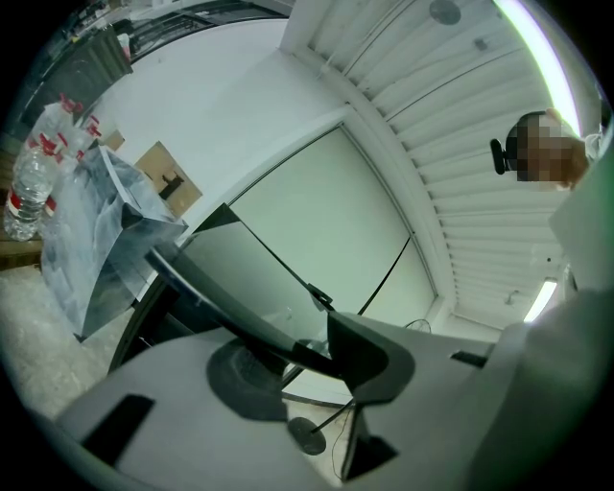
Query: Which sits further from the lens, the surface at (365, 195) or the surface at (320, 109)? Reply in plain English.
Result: Of the pair the surface at (320, 109) and the surface at (365, 195), the one farther out is the surface at (365, 195).
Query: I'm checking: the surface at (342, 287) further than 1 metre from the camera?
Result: Yes.
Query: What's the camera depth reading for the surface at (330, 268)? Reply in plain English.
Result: The range from the camera to the surface at (330, 268) is 1.36 metres.
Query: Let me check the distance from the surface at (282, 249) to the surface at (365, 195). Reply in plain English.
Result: The surface at (282, 249) and the surface at (365, 195) are 1.08 metres apart.
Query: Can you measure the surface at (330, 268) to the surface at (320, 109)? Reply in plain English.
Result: The vector from the surface at (330, 268) to the surface at (320, 109) has a length of 1.55 metres.
